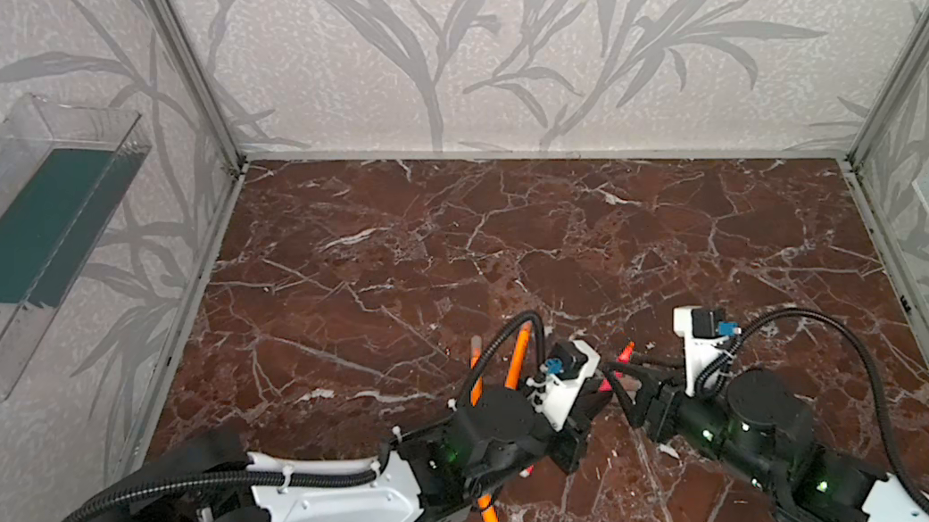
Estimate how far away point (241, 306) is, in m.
1.032
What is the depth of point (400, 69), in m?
1.131
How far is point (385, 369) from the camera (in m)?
0.967
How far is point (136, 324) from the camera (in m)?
0.984
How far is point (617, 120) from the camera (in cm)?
123.0
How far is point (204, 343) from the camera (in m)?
0.992
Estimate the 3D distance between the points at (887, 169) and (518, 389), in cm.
91.4
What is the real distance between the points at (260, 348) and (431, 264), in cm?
28.9
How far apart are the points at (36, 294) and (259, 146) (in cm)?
68.9
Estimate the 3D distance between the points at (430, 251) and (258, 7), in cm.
47.5
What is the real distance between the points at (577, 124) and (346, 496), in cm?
84.1
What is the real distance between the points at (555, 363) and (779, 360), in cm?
47.2
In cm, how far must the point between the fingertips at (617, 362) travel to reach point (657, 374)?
8.8
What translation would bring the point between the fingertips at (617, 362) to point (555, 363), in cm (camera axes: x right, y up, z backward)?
-8.0, 2.4, 11.0
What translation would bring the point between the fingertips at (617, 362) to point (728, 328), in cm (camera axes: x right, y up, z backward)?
9.9, 5.7, 9.8
